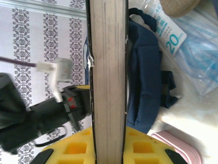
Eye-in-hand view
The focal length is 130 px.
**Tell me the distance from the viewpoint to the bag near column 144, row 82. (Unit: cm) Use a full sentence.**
The depth of the bag near column 144, row 82 is 23.2 centimeters.

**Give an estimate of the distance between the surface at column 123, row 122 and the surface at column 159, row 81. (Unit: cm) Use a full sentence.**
The real-world distance between the surface at column 123, row 122 and the surface at column 159, row 81 is approximately 20.1 centimeters.

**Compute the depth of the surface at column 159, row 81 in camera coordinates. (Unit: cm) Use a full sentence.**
Along the camera's viewing axis, the surface at column 159, row 81 is 24.1 centimeters out.

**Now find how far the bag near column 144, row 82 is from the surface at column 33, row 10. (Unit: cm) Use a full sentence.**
The segment joining the surface at column 33, row 10 and the bag near column 144, row 82 has a length of 71.7 centimeters.

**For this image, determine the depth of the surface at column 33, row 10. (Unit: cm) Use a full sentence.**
Looking through the camera, the surface at column 33, row 10 is about 66.5 centimeters away.

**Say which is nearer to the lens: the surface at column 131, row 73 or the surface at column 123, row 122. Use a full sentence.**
In the comparison between the surface at column 131, row 73 and the surface at column 123, row 122, the closer to the camera is the surface at column 123, row 122.

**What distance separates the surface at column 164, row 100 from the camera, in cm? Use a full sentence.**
The distance between the lens and the surface at column 164, row 100 is 25.4 centimeters.

